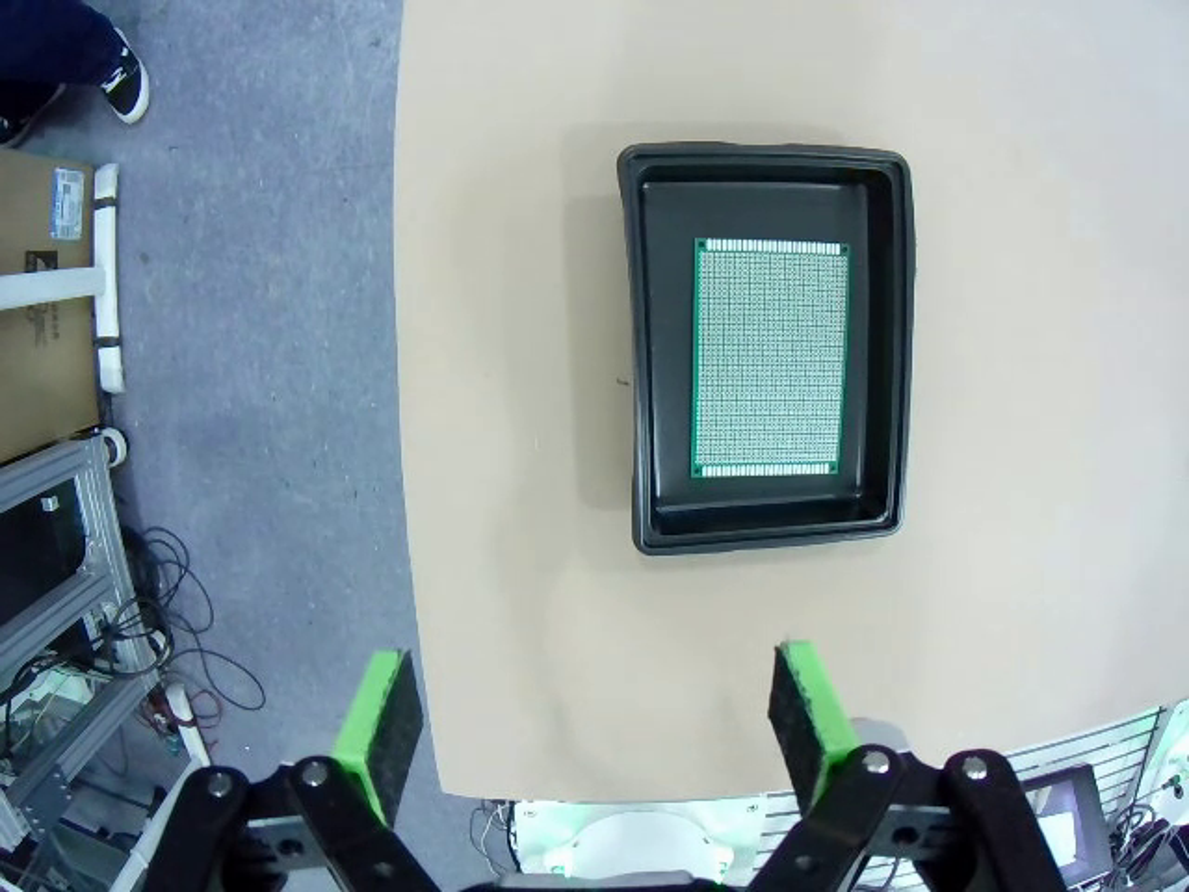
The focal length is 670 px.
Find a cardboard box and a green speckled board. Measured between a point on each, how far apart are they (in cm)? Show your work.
Cardboard box: pixel (47, 381), depth ≈ 101.8 cm
Green speckled board: pixel (771, 359), depth ≈ 32.4 cm
Offset across the image ≈ 119.1 cm
Depth offset = 101.8 - 32.4 = 69.4 cm
Distance = sqrt(offset across the image^2 + depth offset^2) = sqrt(119.1^2 + 69.4^2) = 137.8 cm
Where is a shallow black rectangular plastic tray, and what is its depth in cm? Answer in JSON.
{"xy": [640, 370], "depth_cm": 29.2}
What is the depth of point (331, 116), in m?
1.07
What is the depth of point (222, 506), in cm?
128.7
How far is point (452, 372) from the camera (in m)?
0.33
